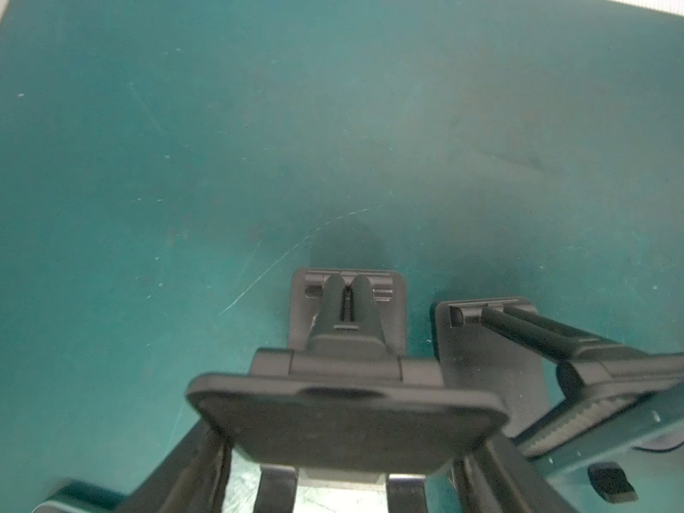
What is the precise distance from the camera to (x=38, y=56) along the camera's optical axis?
22.7 cm

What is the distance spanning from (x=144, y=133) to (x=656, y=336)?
408 mm

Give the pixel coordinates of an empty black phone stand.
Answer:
(347, 311)

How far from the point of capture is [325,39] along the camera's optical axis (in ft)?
0.774

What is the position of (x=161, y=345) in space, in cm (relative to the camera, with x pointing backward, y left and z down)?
(-20.1, 12.7, 5.8)

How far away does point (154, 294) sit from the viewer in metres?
0.205

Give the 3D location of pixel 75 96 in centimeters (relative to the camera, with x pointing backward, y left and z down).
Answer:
(-22.3, 21.5, -12.1)

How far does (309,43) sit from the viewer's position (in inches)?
9.25

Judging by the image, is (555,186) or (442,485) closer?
(442,485)

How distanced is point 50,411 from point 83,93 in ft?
0.736

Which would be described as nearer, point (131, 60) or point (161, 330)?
point (161, 330)

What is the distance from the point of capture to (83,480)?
0.189 m

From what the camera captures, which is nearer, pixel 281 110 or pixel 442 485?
pixel 442 485

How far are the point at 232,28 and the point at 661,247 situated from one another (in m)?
0.376

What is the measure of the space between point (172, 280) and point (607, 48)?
1.296ft

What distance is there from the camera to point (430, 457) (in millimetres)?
76

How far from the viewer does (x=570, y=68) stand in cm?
23.8

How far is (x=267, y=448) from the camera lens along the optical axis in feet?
0.254
